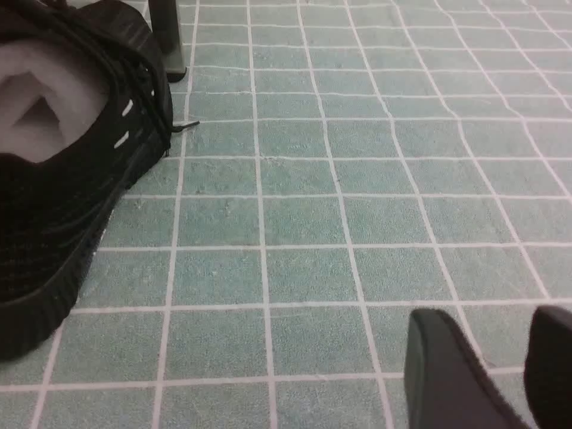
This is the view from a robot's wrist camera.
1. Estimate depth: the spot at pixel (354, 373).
243 millimetres
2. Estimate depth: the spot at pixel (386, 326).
262 millimetres
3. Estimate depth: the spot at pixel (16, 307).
219 millimetres
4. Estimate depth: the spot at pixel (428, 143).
369 millimetres
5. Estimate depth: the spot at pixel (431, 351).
94 millimetres
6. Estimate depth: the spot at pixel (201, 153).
349 millimetres
